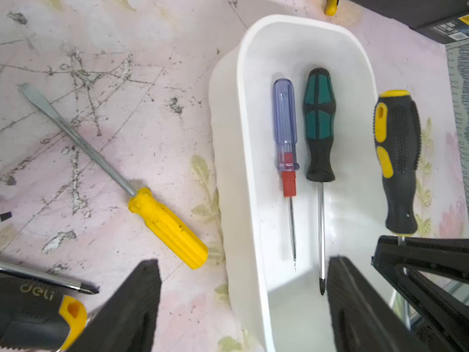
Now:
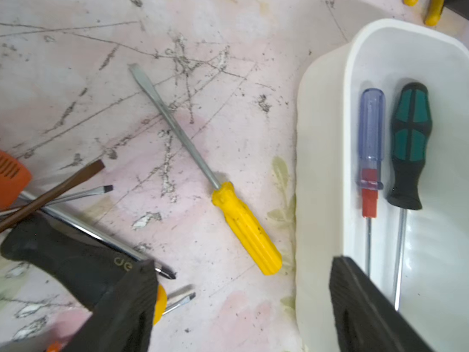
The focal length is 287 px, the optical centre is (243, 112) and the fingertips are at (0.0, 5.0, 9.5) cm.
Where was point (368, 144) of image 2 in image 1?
[283, 130]
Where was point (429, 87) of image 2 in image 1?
[330, 71]
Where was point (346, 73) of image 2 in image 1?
[238, 69]
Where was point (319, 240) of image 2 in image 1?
[237, 225]
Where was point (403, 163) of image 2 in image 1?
[315, 142]
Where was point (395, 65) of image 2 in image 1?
[299, 54]
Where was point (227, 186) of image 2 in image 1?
[143, 192]
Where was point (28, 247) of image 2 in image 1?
out of view
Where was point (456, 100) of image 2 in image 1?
[353, 80]
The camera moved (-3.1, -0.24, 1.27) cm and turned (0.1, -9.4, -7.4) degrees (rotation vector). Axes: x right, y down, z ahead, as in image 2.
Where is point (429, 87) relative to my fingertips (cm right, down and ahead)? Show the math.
Match in image 1: (330, 71)
Lens distortion: small
Corrected for the turn = (330, 71) rotated by (-0.1, 9.4, 7.4) degrees = (389, 84)
Parallax in x = 389 - 429 = -40 px
Pixels from centre = 389 - 243 = 146 px
Depth = (focal length × move right - pixels from centre × move ahead) / parallax = (287 × (-3.1) - 146 × 1.27) / (-40) = (-889.7 - 185.42) / (-40) = -1075.12 / (-40) = 26.9 cm
Right of the camera ≈ 17.4 cm
Down from the camera ≈ -2.2 cm
From the fingertips = (right, down, depth) - fingertips = (17.4, -2.2, 26.9) - (0.0, 5.0, 9.5) = (17.4, -7.2, 17.4) cm
Would the fingertips close on that exact spot? no
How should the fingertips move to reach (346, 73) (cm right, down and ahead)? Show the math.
Match in image 1: (238, 69)
Lens distortion: small
Corrected for the turn = (238, 69) rotated by (-0.1, 9.4, 7.4) degrees = (291, 72)
Parallax in x = 291 - 346 = -55 px
Pixels from centre = 291 - 243 = 48 px
Depth = (focal length × move right - pixels from centre × move ahead) / parallax = (287 × (-3.1) - 48 × 1.27) / (-55) = (-889.7 - 60.96) / (-55) = -950.66 / (-55) = 17.3 cm
Right of the camera ≈ 6.2 cm
Down from the camera ≈ -2.2 cm
From the fingertips = (right, down, depth) - fingertips = (6.2, -2.2, 17.3) - (0.0, 5.0, 9.5) = (6.2, -7.2, 7.8) cm
Would the fingertips close on that exact spot? no
